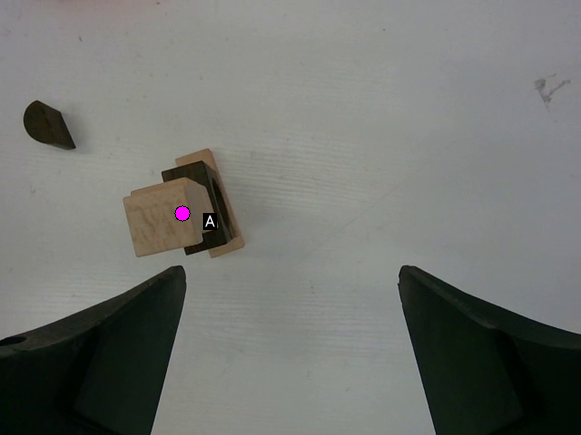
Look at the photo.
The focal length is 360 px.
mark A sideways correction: 0.052 m left
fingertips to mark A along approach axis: 0.028 m
